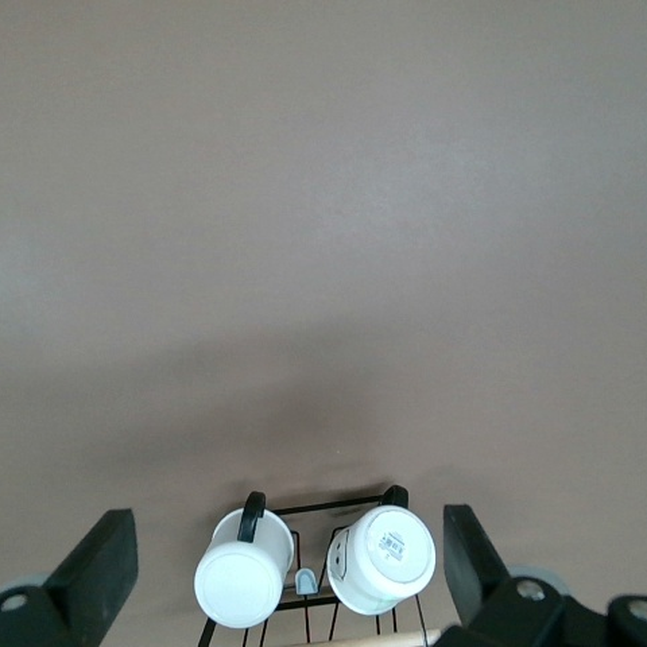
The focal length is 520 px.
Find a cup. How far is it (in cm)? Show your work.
Location: (243, 569)
Endpoints: (211, 544), (284, 578)
Size in the image = √((284 − 211)² + (578 − 544)²) = 81 px
Actual size ≈ 8.0 cm
Distance from the camera = focal length × actual size / size in the image = 520 × 8.0 / 81 = 51.4 cm
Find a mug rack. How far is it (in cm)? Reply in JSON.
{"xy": [395, 495], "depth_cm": 57.9}
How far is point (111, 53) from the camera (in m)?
0.581
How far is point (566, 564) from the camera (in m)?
0.659
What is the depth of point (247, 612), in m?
0.505
